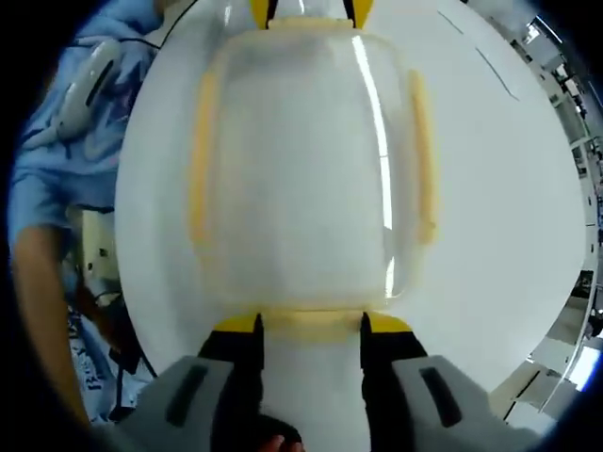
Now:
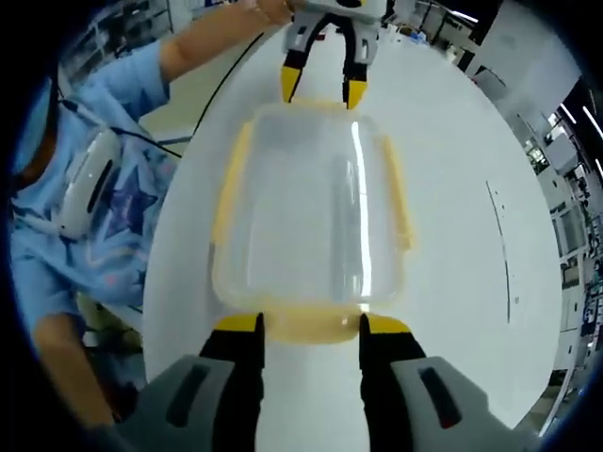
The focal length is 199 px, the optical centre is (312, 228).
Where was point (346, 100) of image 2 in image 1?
moved
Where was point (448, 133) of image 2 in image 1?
out of view
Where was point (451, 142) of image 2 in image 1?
out of view
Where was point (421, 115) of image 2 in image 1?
out of view
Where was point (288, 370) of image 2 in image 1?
[260, 62]
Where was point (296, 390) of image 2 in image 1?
[271, 75]
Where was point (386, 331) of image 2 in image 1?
on the gripper
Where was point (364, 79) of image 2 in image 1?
out of view
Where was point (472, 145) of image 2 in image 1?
out of view
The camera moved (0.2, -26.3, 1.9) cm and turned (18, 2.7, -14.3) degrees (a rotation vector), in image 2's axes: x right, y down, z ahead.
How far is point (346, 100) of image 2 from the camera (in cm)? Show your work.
Same point in image 1: it moved, so can't triangulate
Estimated depth ≈ 18.9 cm
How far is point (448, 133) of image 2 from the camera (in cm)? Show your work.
Same point in image 1: out of view, so can't triangulate
Estimated depth ≈ 33.3 cm
